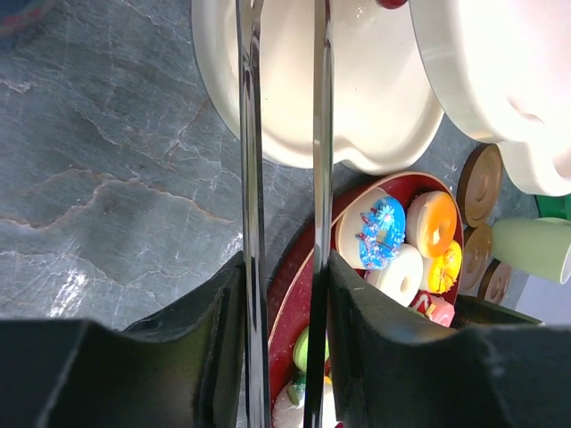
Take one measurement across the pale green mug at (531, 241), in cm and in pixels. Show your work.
Real size ≈ 7.9 cm
Edge pixels: (531, 219), (531, 274)
Size in the image = 274 - 219 = 55 px
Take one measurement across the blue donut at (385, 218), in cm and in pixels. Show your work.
Real size ≈ 6.0 cm
Edge pixels: (377, 270), (383, 198)
Size in the image = sqrt((383 - 377)^2 + (270 - 198)^2) = 72 px
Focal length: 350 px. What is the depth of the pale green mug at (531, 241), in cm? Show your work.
Distance = focal length * real size / size in the image = 350 * 7.9 / 55 = 50.3 cm
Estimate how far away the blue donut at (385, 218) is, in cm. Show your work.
Distance = focal length * real size / size in the image = 350 * 6.0 / 72 = 29.2 cm
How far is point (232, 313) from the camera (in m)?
0.107
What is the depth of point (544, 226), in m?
0.491
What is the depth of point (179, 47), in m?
0.181
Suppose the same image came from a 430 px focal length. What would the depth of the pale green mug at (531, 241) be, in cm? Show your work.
Distance = focal length * real size / size in the image = 430 * 7.9 / 55 = 61.8 cm
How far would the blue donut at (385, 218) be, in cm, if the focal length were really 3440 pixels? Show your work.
Distance = focal length * real size / size in the image = 3440 * 6.0 / 72 = 286.7 cm
